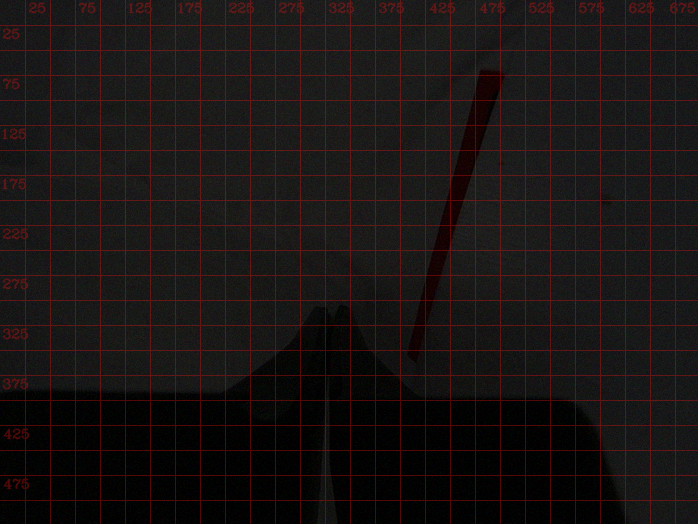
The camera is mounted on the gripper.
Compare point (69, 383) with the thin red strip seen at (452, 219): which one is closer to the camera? The thin red strip seen at (452, 219)
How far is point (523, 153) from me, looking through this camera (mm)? About 229 millimeters
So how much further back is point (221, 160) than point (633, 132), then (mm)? About 35 millimeters
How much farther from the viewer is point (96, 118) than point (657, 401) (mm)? About 50 millimeters
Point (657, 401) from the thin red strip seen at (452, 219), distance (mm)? About 140 millimeters
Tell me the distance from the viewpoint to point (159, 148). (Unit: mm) About 262 millimeters
